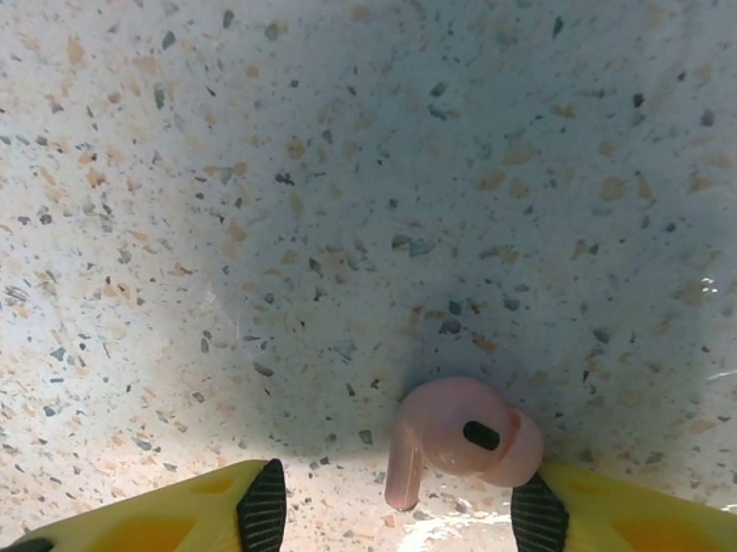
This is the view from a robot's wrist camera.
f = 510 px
From the viewpoint of this photo, the pink earbud near (x=462, y=433) is 0.08 m away.
From the viewpoint of this photo, the surface at (x=627, y=113) is 0.06 m away.
From the viewpoint of this photo, the surface at (x=85, y=21) is 0.08 m away.
From the viewpoint of this photo, the surface at (x=216, y=207) is 0.08 m away.
From the viewpoint of this photo, the surface at (x=326, y=39) is 0.07 m away.
From the viewpoint of this photo, the surface at (x=571, y=387) is 0.08 m away.
Measured from the camera, the surface at (x=214, y=88) is 0.08 m away.
The Euclidean distance from the pink earbud near (x=462, y=433) to the surface at (x=368, y=402) measures 0.02 m.
